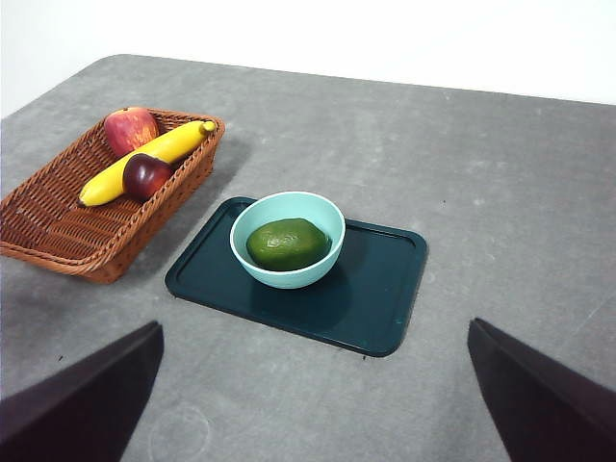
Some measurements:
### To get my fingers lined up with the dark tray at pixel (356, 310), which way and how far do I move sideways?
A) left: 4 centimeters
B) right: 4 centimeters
B) right: 4 centimeters

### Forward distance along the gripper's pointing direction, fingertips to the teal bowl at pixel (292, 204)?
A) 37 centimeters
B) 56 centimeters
A) 37 centimeters

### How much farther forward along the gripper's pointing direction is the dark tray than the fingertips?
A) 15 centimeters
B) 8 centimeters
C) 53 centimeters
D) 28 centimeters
D) 28 centimeters

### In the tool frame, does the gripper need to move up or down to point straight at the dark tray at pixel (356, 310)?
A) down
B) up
A) down

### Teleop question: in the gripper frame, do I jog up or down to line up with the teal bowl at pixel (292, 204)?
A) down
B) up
A) down

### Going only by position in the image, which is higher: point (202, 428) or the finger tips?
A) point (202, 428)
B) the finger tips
B) the finger tips

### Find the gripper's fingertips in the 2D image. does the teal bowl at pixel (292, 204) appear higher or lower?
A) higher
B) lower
A) higher

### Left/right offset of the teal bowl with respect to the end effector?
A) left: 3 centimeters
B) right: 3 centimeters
A) left: 3 centimeters

